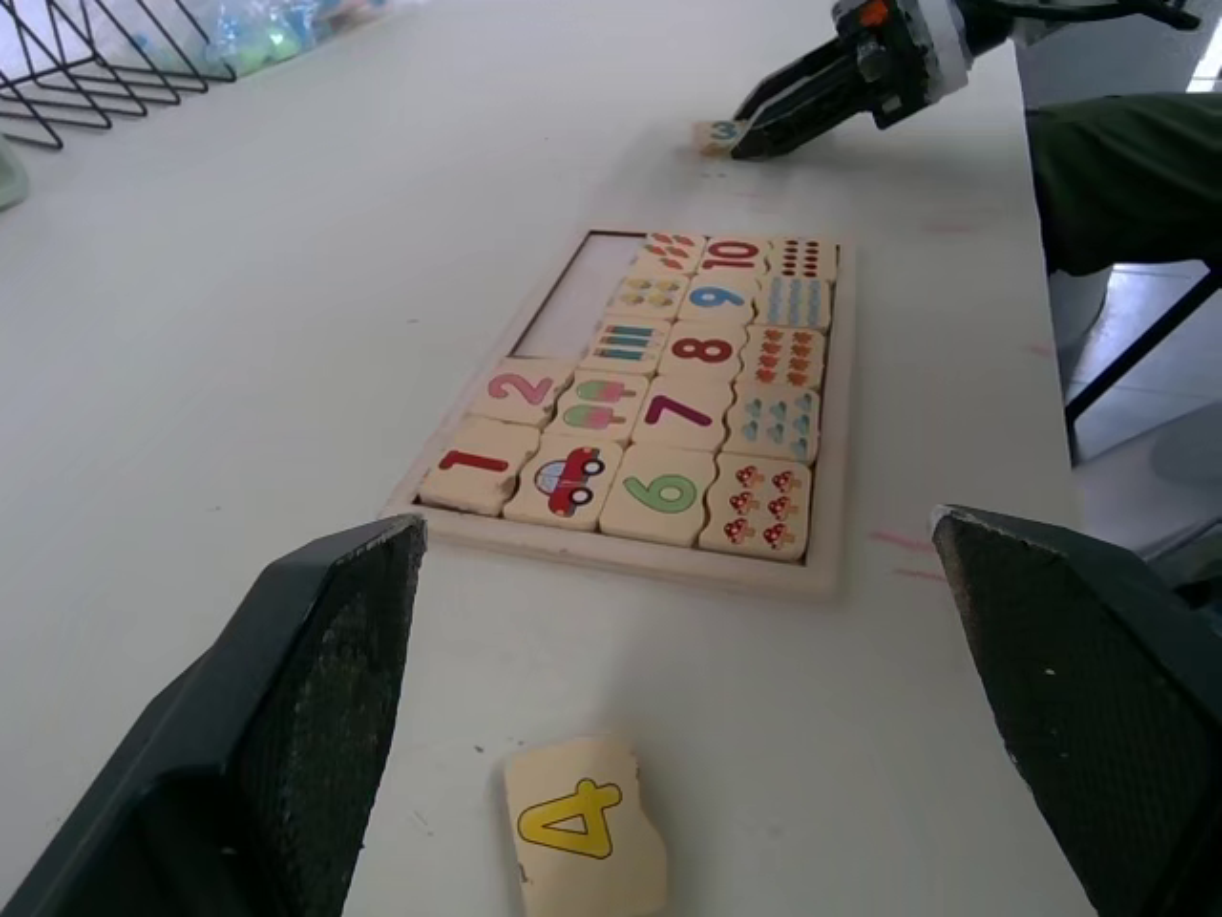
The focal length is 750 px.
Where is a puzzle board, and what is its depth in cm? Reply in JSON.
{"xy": [669, 447], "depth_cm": 23.3}
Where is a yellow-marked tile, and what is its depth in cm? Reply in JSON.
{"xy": [569, 472], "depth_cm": 22.7}
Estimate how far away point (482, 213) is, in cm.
38.2
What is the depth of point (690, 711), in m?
0.171
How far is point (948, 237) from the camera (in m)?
0.333
